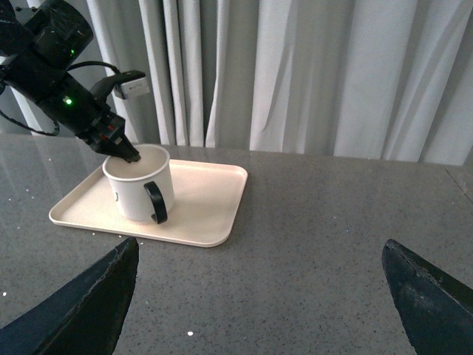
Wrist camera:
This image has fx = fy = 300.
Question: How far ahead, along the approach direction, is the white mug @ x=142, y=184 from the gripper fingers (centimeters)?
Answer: About 28.0 cm.

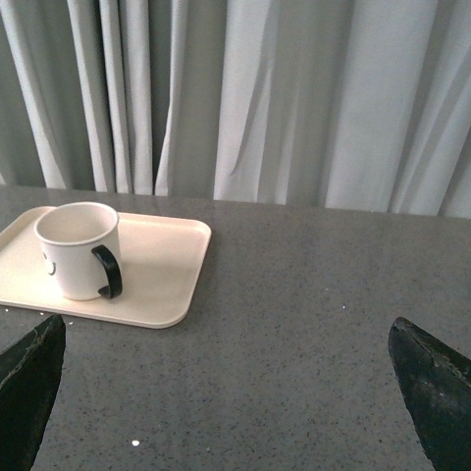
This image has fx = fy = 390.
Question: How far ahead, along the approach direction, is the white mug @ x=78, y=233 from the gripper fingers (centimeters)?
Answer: About 35.6 cm.

